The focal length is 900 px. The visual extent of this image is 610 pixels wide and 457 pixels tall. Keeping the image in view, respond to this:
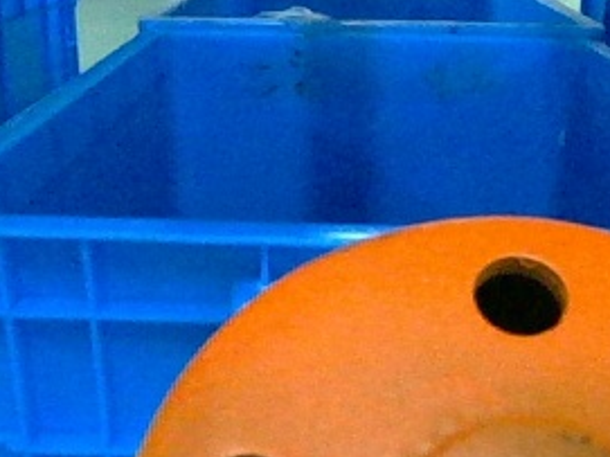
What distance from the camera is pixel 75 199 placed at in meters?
0.440

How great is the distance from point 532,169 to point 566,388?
0.627 metres

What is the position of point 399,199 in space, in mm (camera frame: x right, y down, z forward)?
(72, -21, 690)

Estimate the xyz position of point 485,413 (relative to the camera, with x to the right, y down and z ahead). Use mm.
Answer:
(14, 15, 71)

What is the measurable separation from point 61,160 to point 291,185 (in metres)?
0.285

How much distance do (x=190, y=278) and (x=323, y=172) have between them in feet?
1.389

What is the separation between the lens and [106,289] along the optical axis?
0.270 metres

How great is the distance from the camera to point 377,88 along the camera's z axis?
664 millimetres

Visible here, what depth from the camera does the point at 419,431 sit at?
0.071 metres

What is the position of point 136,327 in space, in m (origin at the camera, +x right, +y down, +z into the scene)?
(-0.051, 0.030, 0.275)

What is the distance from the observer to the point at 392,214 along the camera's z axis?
694 mm

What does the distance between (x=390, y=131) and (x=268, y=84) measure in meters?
0.096

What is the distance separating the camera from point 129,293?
271 mm

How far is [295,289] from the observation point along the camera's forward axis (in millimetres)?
85

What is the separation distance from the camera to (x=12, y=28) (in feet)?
2.960

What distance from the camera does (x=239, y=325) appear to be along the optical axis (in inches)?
3.39
